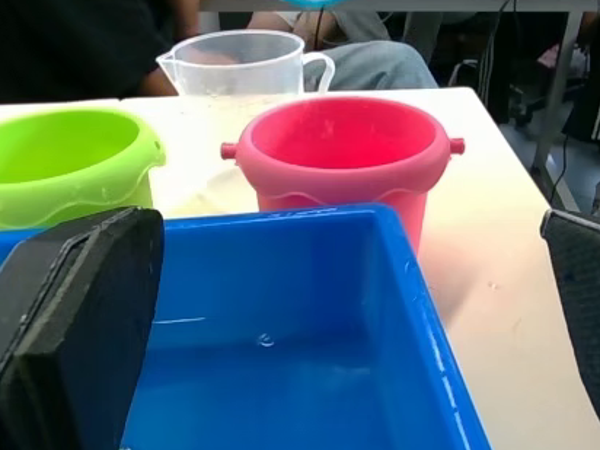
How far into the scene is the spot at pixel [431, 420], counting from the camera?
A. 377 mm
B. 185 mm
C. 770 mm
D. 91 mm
B
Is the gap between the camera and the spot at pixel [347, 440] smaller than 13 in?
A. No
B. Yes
B
